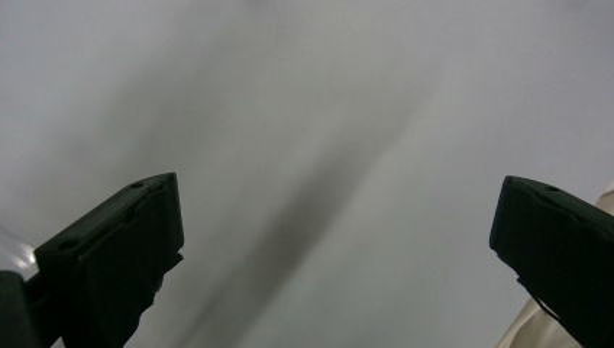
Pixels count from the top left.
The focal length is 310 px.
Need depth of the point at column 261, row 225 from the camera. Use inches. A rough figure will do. Around 6 in.
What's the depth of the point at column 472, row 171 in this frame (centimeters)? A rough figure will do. Maybe 18 cm.
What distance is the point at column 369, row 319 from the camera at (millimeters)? Maybe 174 mm.
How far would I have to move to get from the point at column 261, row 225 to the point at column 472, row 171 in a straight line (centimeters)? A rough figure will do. Approximately 12 cm.
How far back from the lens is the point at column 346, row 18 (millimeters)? It's 165 mm away.
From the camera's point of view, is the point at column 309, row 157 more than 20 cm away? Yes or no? No
